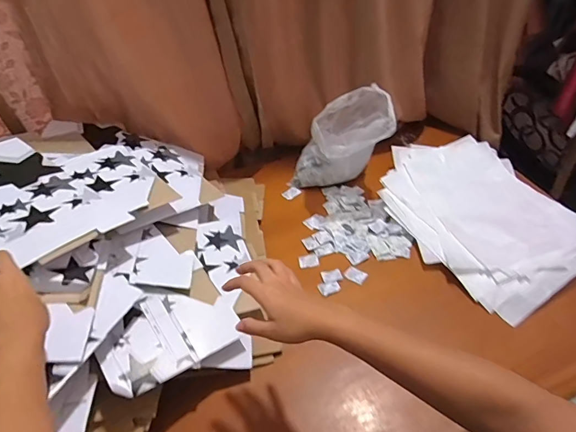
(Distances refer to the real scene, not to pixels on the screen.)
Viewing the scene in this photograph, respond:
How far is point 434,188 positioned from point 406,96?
245 millimetres

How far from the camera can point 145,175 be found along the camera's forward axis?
74.3cm

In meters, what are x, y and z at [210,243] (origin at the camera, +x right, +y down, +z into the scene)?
(-0.143, 0.051, 0.755)

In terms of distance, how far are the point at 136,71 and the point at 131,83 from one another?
0.03 m

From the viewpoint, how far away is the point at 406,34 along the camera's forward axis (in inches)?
33.80

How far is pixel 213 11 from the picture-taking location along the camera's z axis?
2.525ft

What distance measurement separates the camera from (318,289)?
779 mm

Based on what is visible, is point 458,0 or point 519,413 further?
point 458,0

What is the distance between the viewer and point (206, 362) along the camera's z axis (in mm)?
620

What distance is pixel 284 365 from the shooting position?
26.63 inches

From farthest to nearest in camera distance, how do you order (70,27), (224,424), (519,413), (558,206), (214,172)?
(214,172) → (558,206) → (70,27) → (224,424) → (519,413)

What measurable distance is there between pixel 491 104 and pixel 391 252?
52.4cm

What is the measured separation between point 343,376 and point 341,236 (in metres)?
0.30

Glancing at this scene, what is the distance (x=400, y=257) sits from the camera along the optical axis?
0.81 meters

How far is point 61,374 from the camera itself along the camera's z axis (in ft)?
1.63

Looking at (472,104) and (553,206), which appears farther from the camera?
(472,104)

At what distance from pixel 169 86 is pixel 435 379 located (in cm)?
74.9

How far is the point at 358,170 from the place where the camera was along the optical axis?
39.24 inches

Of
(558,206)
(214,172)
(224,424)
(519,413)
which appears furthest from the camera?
(214,172)

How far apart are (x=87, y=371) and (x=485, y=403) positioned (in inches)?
19.60

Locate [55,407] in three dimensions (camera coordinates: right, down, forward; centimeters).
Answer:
(-29.6, 24.5, 52.9)

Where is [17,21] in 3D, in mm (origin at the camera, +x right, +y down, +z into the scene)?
(-479, -345, 739)
